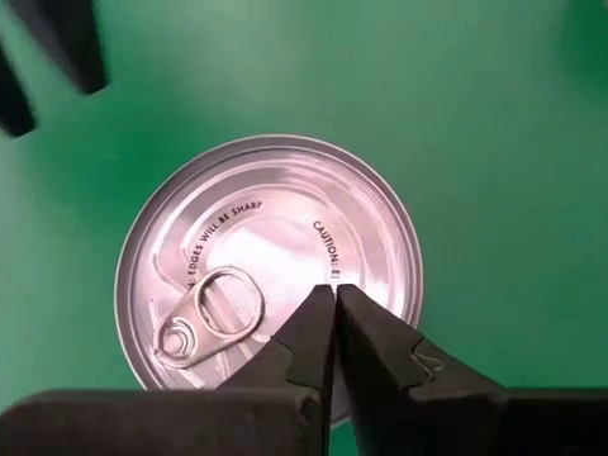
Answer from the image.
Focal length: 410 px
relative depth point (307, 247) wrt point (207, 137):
-0.03 m
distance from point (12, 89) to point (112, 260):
0.07 m
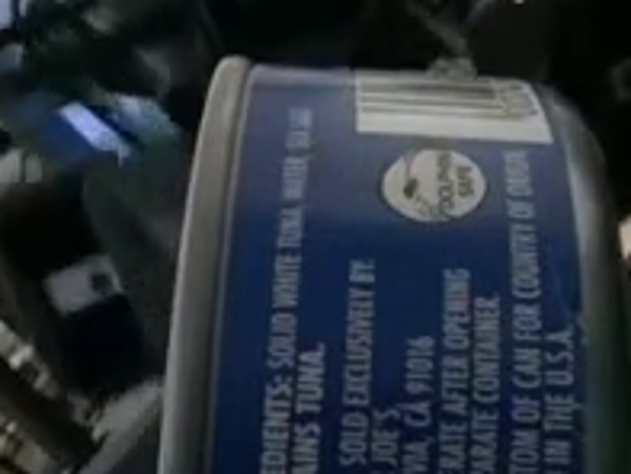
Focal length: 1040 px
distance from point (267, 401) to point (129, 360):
0.21 m
